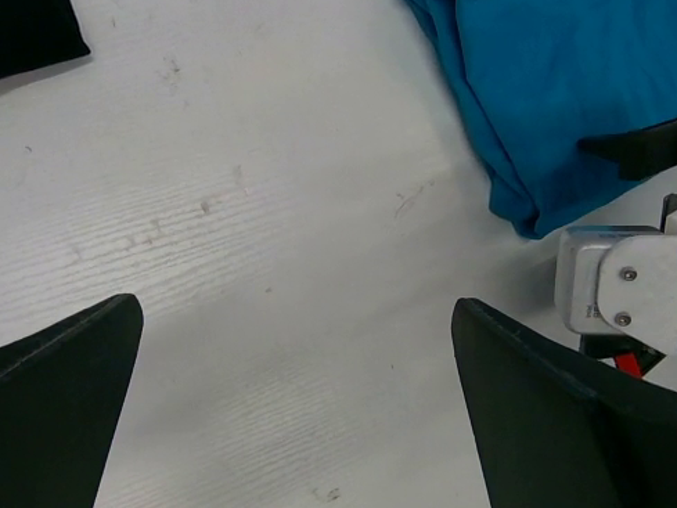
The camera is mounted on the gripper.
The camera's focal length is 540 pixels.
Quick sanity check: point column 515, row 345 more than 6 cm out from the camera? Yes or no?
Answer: Yes.
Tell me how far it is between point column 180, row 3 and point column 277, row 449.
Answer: Roughly 27.8 cm.
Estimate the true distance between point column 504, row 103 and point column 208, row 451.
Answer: Roughly 28.1 cm.
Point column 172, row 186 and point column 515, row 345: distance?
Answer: Roughly 25.6 cm.
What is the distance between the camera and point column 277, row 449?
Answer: Roughly 32.3 cm.
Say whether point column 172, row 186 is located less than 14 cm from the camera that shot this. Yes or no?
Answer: No.
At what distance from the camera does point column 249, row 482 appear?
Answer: Roughly 31.7 cm.
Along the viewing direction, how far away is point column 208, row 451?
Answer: Roughly 31.2 cm.
